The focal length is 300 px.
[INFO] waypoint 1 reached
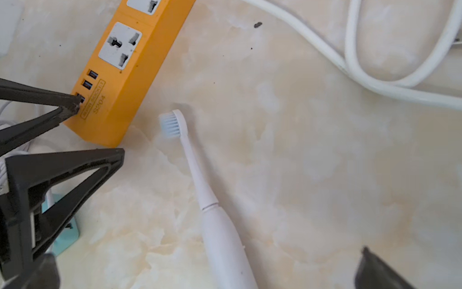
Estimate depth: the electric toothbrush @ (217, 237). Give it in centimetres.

20.3 centimetres

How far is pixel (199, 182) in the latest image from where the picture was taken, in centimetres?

21.9 centimetres

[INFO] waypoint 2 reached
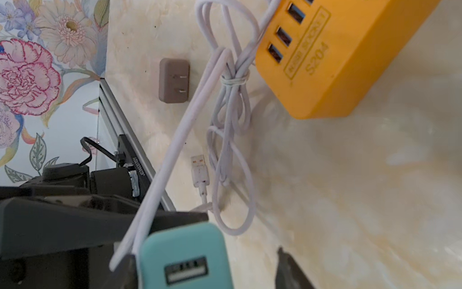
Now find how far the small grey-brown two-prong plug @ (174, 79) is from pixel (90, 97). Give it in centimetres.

46.1 centimetres

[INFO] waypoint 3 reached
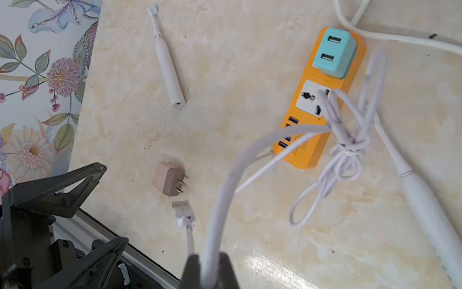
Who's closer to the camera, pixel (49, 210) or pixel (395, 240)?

pixel (49, 210)

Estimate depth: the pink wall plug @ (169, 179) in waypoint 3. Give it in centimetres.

49.4 centimetres

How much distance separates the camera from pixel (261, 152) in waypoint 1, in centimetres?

22.4 centimetres

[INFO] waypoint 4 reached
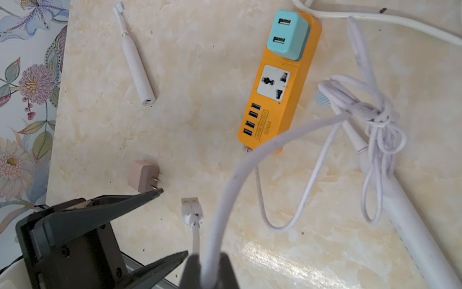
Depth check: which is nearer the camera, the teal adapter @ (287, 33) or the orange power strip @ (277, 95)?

the teal adapter

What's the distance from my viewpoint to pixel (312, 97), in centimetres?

36.5 centimetres

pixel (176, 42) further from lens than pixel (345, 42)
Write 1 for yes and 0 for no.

1

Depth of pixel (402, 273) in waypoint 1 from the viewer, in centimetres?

19.0 centimetres

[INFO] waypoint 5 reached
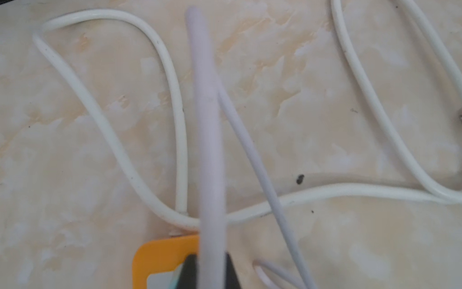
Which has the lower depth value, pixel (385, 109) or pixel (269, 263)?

pixel (269, 263)

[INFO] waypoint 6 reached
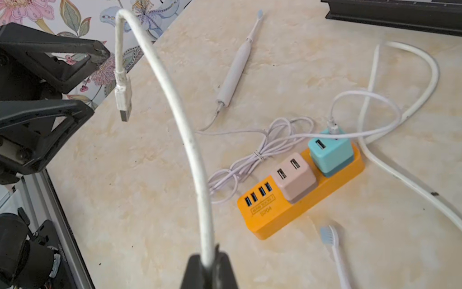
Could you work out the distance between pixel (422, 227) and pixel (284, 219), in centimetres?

13.9 centimetres

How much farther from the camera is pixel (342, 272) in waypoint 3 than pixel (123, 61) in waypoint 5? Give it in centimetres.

15.8 centimetres

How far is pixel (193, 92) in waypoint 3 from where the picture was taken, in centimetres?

50.8 centimetres

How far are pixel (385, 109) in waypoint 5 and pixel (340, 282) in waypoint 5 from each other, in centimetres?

11.2 centimetres

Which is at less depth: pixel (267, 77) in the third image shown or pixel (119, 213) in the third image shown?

pixel (267, 77) in the third image shown

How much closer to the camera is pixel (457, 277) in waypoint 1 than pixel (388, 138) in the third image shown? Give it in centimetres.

16.8 centimetres

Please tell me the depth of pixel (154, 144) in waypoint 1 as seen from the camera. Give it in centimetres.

25.2 centimetres

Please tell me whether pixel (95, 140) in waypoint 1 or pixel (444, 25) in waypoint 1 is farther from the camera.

pixel (95, 140) in waypoint 1

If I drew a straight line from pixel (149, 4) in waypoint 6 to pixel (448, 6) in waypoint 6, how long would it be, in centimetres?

67.0 centimetres

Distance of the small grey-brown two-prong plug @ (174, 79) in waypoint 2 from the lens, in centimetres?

29.4 centimetres

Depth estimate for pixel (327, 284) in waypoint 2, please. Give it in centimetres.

18.5 centimetres

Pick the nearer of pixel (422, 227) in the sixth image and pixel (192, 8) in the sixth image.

pixel (422, 227) in the sixth image

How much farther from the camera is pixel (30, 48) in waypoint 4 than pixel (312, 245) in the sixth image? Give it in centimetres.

29.4 centimetres

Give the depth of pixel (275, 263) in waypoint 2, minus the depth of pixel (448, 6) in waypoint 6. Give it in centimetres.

-18.0 centimetres

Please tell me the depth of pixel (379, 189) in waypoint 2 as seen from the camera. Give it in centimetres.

15.1 centimetres

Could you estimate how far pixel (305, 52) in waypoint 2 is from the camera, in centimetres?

13.3 centimetres

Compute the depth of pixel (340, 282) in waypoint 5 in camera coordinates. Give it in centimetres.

19.6 centimetres

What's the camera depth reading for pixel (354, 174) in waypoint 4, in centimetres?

34.4 centimetres

